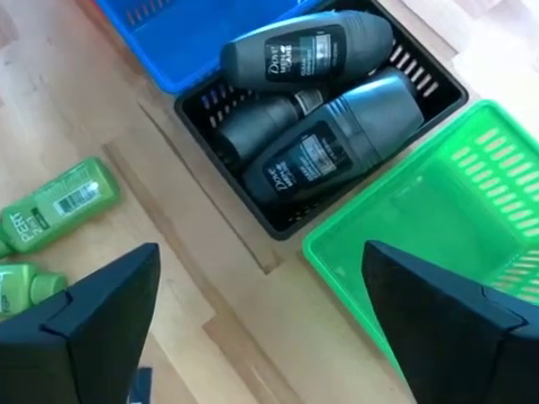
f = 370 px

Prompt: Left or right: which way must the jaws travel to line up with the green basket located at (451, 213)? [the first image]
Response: right

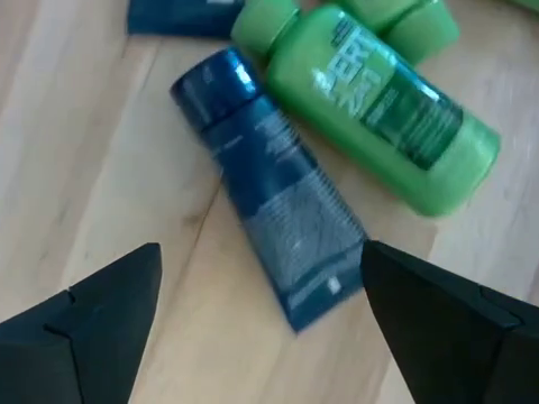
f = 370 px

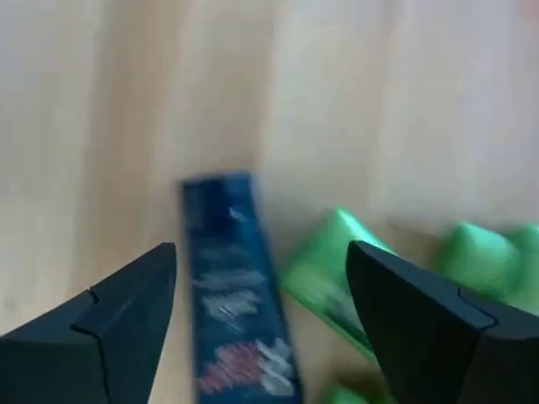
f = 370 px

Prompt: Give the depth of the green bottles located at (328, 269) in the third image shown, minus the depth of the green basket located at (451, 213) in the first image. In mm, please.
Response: -138 millimetres

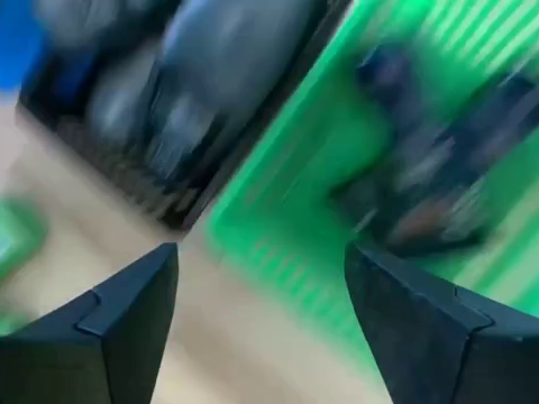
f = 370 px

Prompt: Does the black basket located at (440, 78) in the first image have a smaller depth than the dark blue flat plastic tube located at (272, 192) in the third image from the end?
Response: no

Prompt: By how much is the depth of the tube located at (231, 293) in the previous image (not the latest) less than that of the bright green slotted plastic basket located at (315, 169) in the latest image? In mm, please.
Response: 60 millimetres

